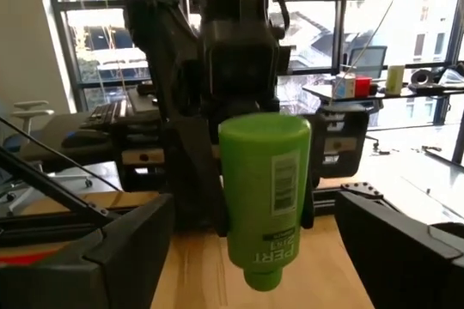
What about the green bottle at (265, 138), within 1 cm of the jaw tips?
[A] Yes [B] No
B
